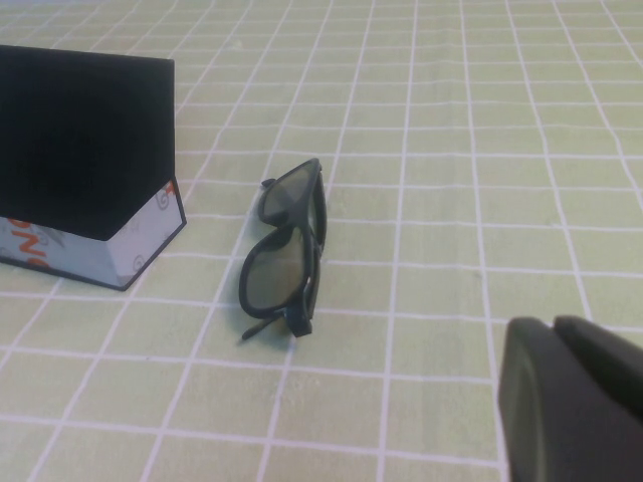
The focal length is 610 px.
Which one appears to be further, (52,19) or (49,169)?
(52,19)

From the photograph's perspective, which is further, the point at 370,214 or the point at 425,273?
the point at 370,214

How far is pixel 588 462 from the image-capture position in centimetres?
6.9

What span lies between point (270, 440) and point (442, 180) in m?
0.23

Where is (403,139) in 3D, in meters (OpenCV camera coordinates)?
(0.064, -0.088, 0.465)

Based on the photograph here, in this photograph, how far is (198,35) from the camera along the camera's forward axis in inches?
25.88

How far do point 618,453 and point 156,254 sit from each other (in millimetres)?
333

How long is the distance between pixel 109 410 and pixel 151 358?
0.03 m

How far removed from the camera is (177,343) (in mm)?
319

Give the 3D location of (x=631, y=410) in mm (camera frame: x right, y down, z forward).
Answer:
(44, 22, 87)

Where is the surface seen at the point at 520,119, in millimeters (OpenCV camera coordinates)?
(156, -104, 474)

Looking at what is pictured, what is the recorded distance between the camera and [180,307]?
34.0 centimetres

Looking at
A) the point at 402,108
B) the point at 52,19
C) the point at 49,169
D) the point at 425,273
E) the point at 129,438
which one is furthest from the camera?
the point at 52,19

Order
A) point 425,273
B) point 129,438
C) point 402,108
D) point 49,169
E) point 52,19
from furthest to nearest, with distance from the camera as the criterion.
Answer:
point 52,19
point 402,108
point 49,169
point 425,273
point 129,438

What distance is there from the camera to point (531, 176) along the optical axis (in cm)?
41.7

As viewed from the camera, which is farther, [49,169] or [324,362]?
[49,169]

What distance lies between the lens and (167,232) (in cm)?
38.0

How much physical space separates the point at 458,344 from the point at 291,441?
0.10 meters

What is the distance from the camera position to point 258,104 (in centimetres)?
52.2

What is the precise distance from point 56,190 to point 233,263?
0.385 feet

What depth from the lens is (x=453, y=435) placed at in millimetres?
269

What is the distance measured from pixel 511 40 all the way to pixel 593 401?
57.2 cm

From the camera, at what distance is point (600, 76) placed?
0.52m
